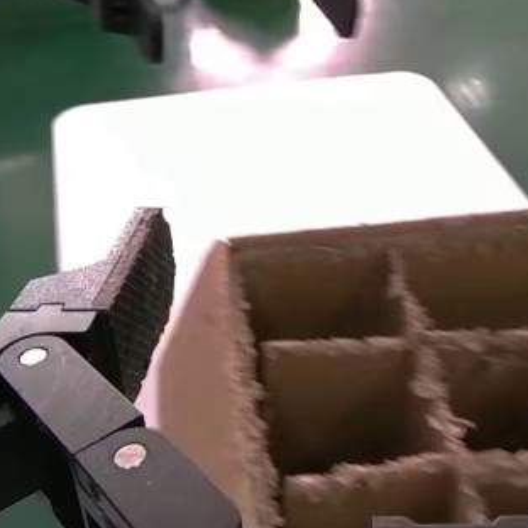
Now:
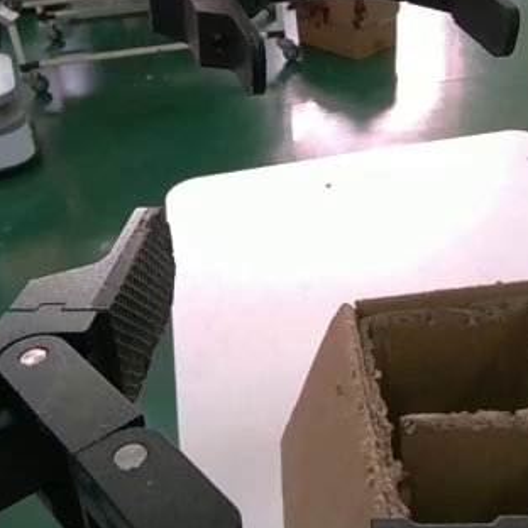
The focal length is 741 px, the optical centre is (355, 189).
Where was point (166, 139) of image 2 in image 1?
[59, 59]
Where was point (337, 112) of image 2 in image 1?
[239, 40]
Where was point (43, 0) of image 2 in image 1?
out of view
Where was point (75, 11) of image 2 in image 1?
out of view
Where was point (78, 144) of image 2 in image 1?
out of view
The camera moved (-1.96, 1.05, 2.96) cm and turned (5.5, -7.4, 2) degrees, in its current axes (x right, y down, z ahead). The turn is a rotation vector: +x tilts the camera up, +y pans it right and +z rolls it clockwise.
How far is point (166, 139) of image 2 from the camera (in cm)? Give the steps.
Match in image 1: (59, 59)
Lens distortion: small
With the camera's turn undone = (59, 59) rotated by (-5.5, 7.4, -2) degrees = (165, 143)
Shift in y = 143 - 139 = 4 px, too small to triangulate
Depth ≈ 277.3 cm
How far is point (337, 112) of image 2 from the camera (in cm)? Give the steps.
Match in image 1: (239, 40)
Lens distortion: small
With the camera's turn undone = (239, 40) rotated by (-5.5, 7.4, -2) degrees = (333, 117)
Shift in y = 117 - 112 = 5 px, too small to triangulate
Depth ≈ 289.9 cm
